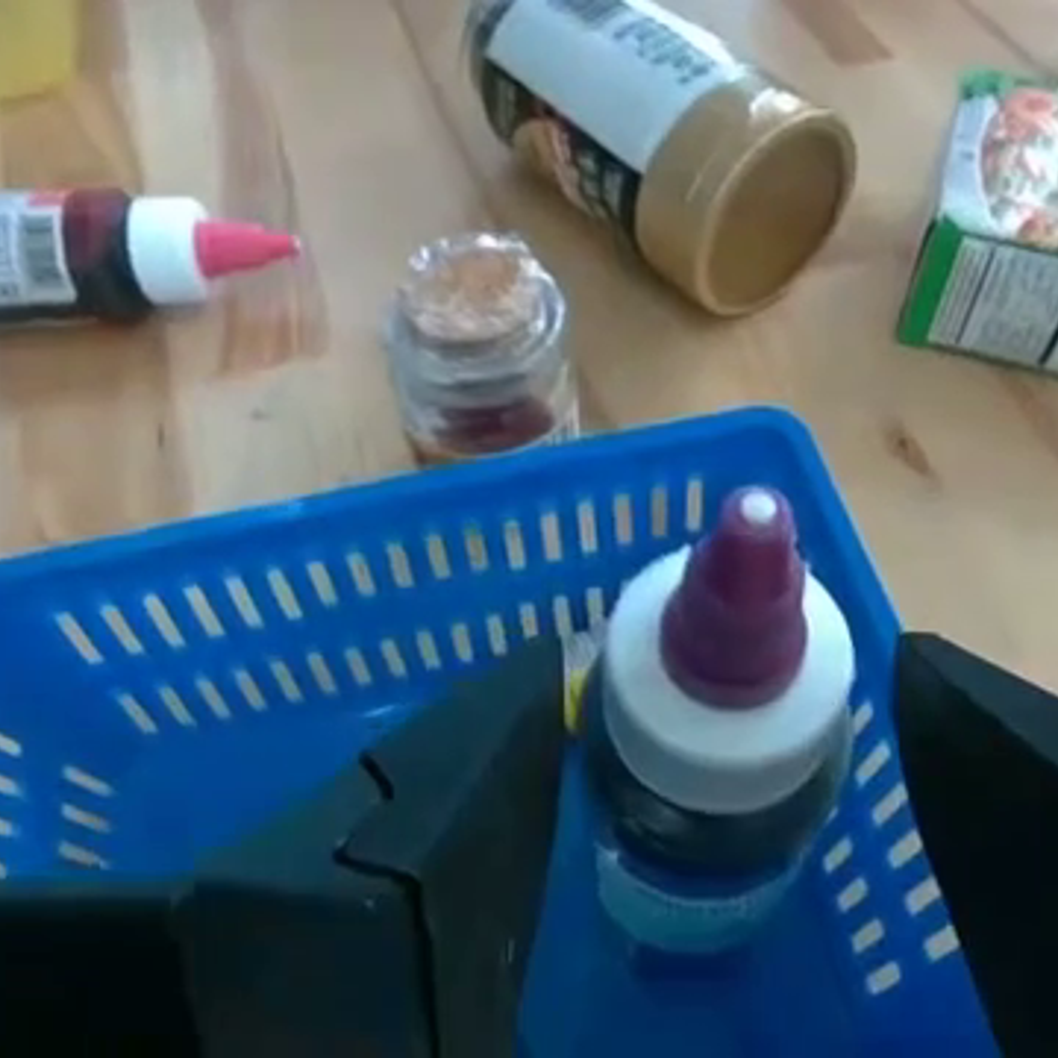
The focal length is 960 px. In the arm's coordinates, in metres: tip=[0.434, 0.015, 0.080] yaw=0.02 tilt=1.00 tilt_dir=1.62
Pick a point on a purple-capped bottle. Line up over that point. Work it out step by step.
Purple-capped bottle: pixel (718, 680)
Where the gripper would land: (751, 690)
Gap right in the picture ≈ -0.004 m
Gap up in the picture ≈ -0.005 m
Picture right, in the arm's axes = (cos(yaw), sin(yaw)) = (cos(0.02), sin(0.02)) = (1.000, 0.020)
Picture up, in the arm's axes = (-sin(yaw), cos(yaw)) = (-0.020, 1.000)
Move = gap right × picture right + gap up × picture up = -0.004 × (1.000, 0.020) + (-0.005) × (-0.020, 1.000) = (-0.004, -0.005) m
Target = tip + move = (0.434, 0.015) + (-0.004, -0.005) = (0.430, 0.010) m
Distance to move = √((-0.004)² + (-0.005)²) = 0.006 m
Lined up before the move (within 0.02 m)? 0.006 < 0.02, so yes
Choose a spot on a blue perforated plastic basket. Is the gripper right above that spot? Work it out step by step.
Blue perforated plastic basket: pixel (139, 680)
Where the gripper would land: (751, 690)
Gap right in the picture ≈ -0.107 m
Gap up in the picture ≈ 0.030 m
Picture right, in the arm's axes = (cos(yaw), sin(yaw)) = (cos(0.02), sin(0.02)) = (1.000, 0.020)
Picture up, in the arm's axes = (-sin(yaw), cos(yaw)) = (-0.020, 1.000)
Move = gap right × picture right + gap up × picture up = -0.107 × (1.000, 0.020) + 0.030 × (-0.020, 1.000) = (-0.108, 0.028) m
Target = tip + move = (0.434, 0.015) + (-0.108, 0.028) = (0.326, 0.043) m
Distance to move = √((-0.108)² + 0.028²) = 0.112 m
Lined up (within 0.02 m)? 0.112 ≥ 0.02, so no
